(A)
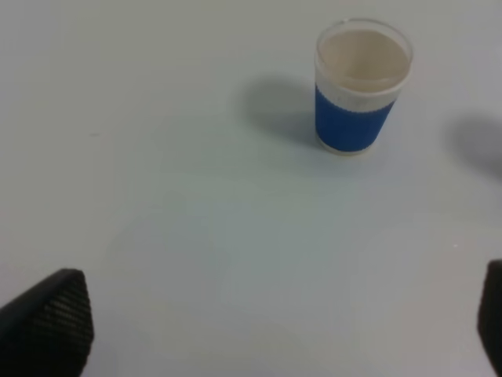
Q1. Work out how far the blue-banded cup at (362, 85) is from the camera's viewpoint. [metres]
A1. 0.329 meters.

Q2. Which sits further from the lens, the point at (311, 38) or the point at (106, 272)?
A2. The point at (311, 38).

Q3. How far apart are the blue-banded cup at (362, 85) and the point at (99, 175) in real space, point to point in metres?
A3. 0.227 meters.

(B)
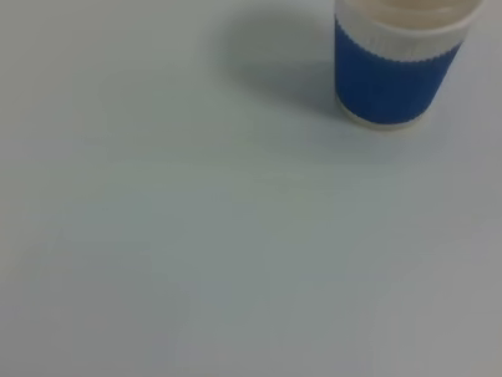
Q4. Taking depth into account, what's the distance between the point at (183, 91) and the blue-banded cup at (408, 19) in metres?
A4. 0.146 meters.

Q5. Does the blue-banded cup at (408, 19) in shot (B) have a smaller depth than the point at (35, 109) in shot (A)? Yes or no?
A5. Yes.

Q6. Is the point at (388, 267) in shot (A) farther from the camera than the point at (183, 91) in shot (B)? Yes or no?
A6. No.

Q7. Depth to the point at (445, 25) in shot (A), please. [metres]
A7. 0.504 meters.

